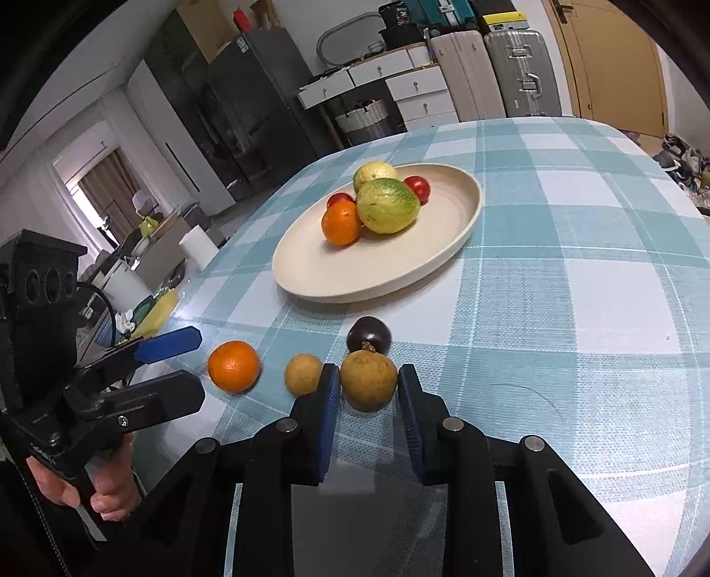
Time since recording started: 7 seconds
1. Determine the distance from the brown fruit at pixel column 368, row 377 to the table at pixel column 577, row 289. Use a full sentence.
The brown fruit at pixel column 368, row 377 and the table at pixel column 577, row 289 are 14.2 centimeters apart.
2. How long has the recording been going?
The recording has been going for 7 seconds.
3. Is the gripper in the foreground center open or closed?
It is partly open, with its jaws on either side of a round brown fruit.
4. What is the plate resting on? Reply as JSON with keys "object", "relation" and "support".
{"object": "plate", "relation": "on", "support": "checkered tablecloth"}
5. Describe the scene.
A table with a checkered cloth holds a pale plate of fruit, with a few more round fruits lying near a black gripper. Another gripper device is held by a hand at the left. Suitcases, white drawers, a dark fridge and a wooden door are in the background.
